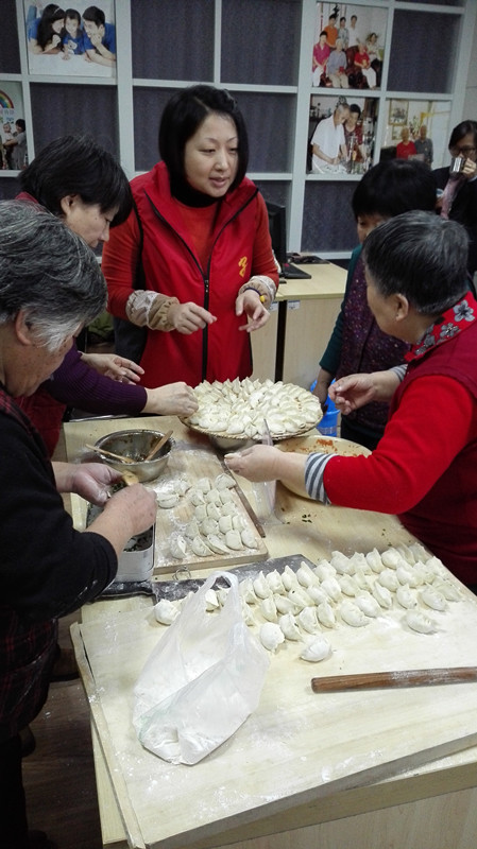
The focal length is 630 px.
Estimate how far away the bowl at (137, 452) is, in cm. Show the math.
Endpoints: (92, 446), (172, 446)
Actual size: about 17.1 cm
Apparent size = 172 - 92 = 80 px
Depth = focal length * actual size / apparent size = 630 * 17.1 / 80 = 134.7 cm
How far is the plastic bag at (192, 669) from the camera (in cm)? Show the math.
Endpoints: (239, 586), (138, 739)
Actual size: about 20.6 cm
Apparent size = sqrt((239 - 138)^2 + (739 - 586)^2) = 183 px
Depth = focal length * actual size / apparent size = 630 * 20.6 / 183 = 70.9 cm
